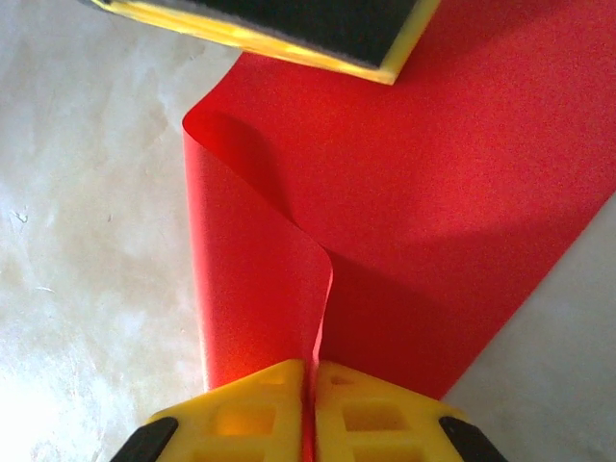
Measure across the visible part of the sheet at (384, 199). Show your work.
Real size ≈ 10.3 cm
Endpoints: (189, 199), (608, 199)
Size in the image = 608 - 189 = 419 px
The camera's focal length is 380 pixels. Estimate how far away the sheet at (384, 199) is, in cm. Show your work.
Depth = focal length * real size / size in the image = 380 * 10.3 / 419 = 9.3 cm
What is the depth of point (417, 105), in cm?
8.9
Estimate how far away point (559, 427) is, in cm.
7.5
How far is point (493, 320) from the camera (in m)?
0.08
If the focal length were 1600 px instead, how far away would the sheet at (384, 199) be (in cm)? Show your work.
Depth = focal length * real size / size in the image = 1600 * 10.3 / 419 = 39.3 cm
